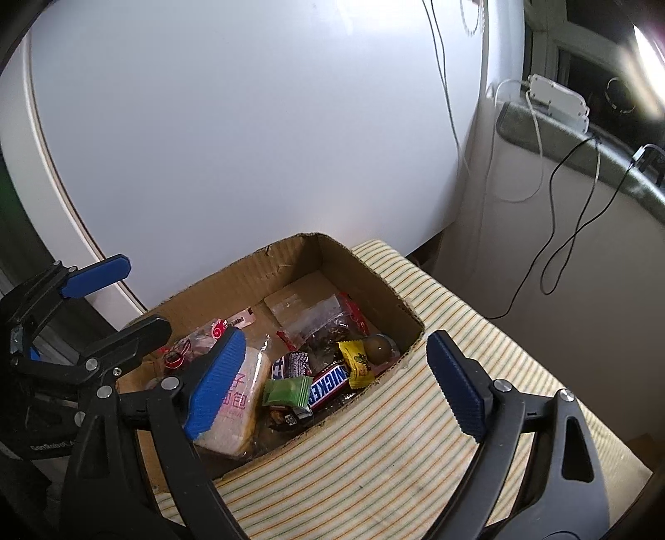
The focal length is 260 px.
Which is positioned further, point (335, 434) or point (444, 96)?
point (444, 96)

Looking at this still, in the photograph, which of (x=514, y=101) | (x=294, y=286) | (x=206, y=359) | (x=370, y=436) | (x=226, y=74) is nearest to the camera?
(x=206, y=359)

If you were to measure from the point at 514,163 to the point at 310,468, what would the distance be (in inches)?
22.04

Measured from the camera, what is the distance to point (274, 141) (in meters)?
0.210

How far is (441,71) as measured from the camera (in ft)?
0.896

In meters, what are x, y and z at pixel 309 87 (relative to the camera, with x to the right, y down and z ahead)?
(-0.023, -0.162, 0.196)

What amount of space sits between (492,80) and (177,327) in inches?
25.82

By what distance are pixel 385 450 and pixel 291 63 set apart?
13.35 inches

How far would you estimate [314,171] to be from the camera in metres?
0.259

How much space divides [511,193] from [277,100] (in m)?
0.469

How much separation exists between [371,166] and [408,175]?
9.2cm

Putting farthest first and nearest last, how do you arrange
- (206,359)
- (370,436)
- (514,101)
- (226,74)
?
(514,101)
(370,436)
(226,74)
(206,359)

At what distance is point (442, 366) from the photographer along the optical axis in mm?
88

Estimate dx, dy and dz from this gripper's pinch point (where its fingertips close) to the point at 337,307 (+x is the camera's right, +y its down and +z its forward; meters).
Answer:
(0.003, 0.004, 0.103)

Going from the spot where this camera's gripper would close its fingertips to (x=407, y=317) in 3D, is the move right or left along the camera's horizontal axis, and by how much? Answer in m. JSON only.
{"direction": "right", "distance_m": 0.059}

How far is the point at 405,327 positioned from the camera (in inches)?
8.18

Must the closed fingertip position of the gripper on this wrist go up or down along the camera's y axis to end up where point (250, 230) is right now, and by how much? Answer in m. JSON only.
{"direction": "up", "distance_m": 0.070}

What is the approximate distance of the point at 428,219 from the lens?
0.484 meters

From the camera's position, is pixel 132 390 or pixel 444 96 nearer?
pixel 132 390

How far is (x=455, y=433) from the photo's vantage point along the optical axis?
0.169 m

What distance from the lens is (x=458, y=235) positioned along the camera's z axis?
1.906ft

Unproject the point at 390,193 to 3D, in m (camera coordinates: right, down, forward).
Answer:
(0.083, -0.102, 0.362)

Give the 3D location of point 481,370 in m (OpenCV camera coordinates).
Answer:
(0.052, 0.038, 0.074)

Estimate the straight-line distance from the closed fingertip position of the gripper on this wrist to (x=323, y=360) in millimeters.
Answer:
95

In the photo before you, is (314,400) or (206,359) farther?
(314,400)

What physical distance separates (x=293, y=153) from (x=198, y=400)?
0.737 feet

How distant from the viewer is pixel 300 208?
0.275m
